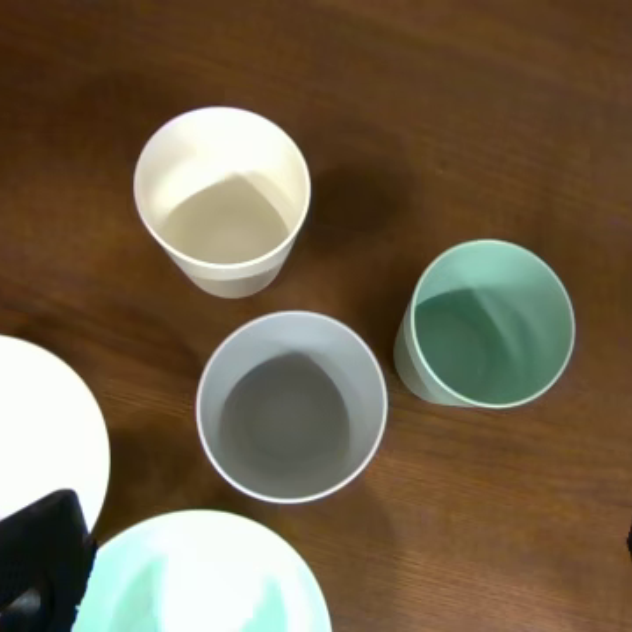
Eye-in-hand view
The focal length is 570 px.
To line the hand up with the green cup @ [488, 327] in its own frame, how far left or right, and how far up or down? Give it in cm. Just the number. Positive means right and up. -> (7.0, -7.6)
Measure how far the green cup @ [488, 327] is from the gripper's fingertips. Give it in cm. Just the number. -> 24.3
